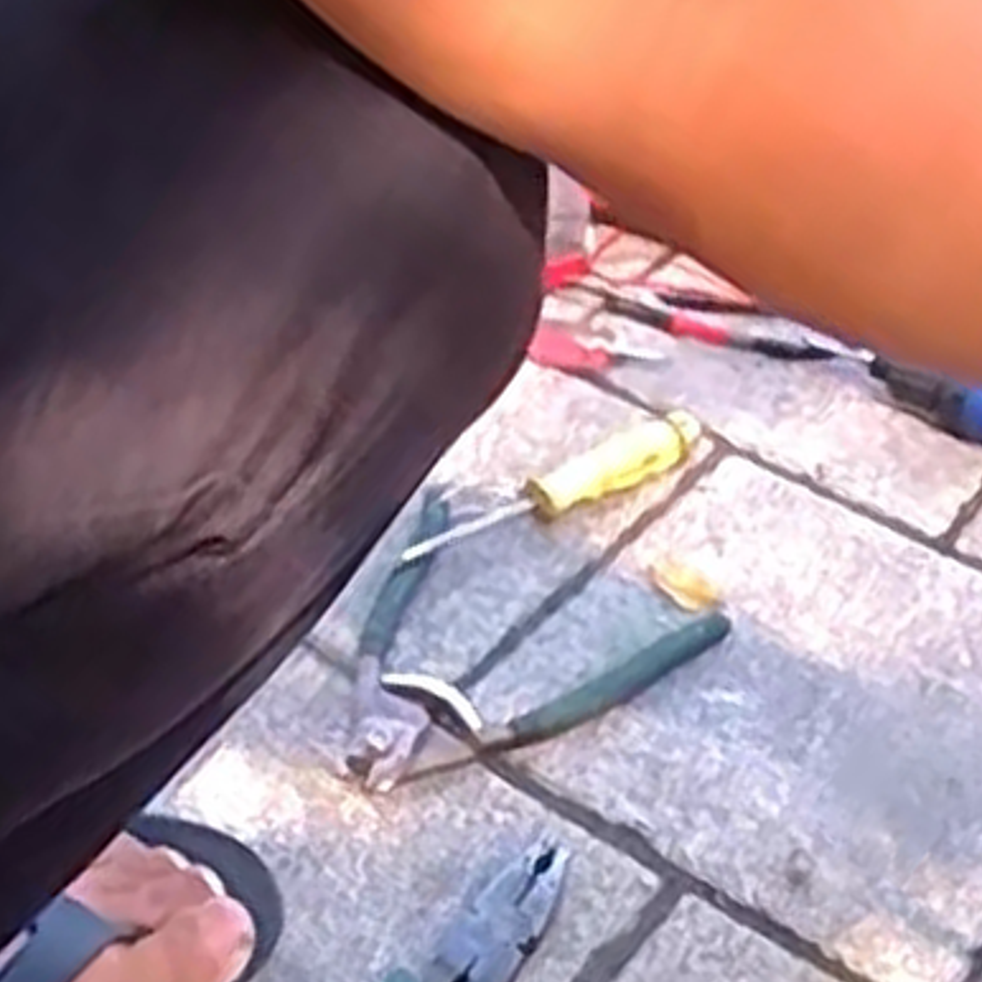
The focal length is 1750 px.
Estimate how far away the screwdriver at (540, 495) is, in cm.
87.7
